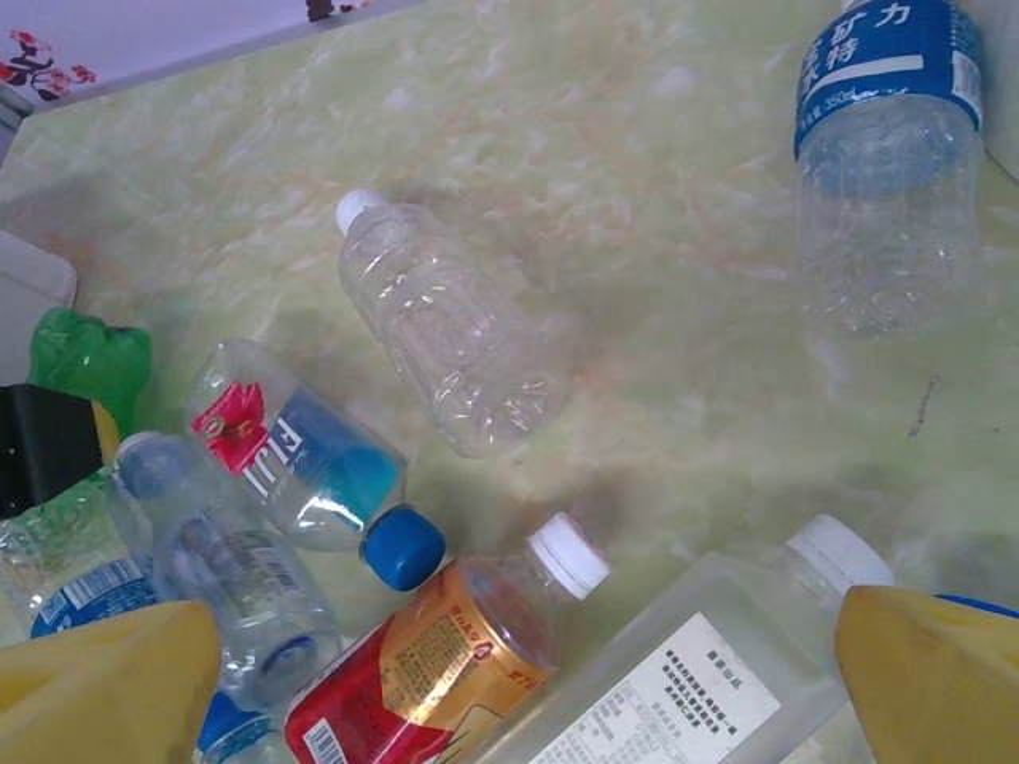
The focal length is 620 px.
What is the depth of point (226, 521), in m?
0.281
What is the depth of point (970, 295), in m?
0.241
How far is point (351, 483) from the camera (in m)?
0.269
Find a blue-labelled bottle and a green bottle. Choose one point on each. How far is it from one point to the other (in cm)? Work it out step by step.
Blue-labelled bottle: pixel (324, 476), depth ≈ 26.4 cm
Green bottle: pixel (89, 358), depth ≈ 35.7 cm
Offset in the image plane ≈ 17.4 cm
Depth offset = 35.7 − 26.4 = 9.3 cm
Total distance = √(offset in the image plane² + depth offset²) = √(17.4² + 9.3²) = 19.7 cm
